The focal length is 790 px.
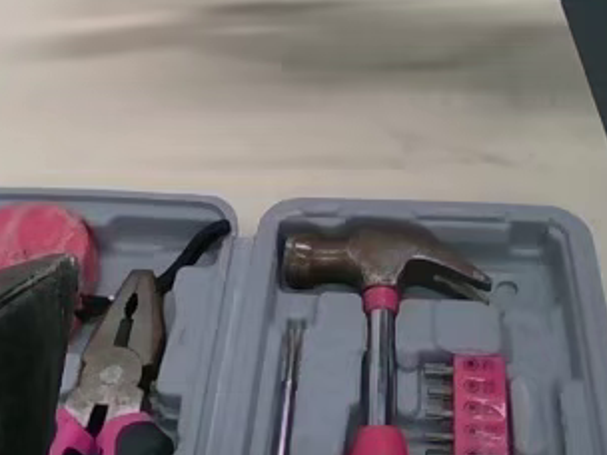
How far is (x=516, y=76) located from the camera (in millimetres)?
367

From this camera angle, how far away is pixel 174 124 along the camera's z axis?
1.172 feet

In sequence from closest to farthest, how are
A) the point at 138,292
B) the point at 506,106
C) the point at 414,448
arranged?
the point at 414,448 → the point at 138,292 → the point at 506,106

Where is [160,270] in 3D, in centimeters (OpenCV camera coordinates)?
(-5.3, 1.6, 29.4)

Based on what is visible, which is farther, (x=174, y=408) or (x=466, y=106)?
(x=466, y=106)

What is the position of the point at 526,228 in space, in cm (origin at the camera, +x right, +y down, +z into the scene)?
(8.0, 0.0, 28.7)

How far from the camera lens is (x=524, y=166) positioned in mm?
331

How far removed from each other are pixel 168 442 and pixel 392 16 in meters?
0.249

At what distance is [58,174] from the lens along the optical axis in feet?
1.116

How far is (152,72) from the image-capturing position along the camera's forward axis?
38.1 centimetres

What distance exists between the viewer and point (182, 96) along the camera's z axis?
36.9cm

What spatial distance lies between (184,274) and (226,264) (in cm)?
1.6

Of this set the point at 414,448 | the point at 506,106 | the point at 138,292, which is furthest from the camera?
the point at 506,106

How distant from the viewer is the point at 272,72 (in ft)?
1.235

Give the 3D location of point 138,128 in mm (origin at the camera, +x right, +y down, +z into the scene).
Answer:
(-75, -45, 356)

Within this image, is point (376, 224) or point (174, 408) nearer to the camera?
point (174, 408)

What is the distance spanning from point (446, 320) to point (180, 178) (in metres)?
0.133

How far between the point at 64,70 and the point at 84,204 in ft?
0.366

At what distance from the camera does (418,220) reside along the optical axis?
0.290 metres

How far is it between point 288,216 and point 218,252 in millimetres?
29

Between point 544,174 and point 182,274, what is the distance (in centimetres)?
15.4

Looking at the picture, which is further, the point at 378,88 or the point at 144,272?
the point at 378,88

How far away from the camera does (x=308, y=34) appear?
0.393 metres
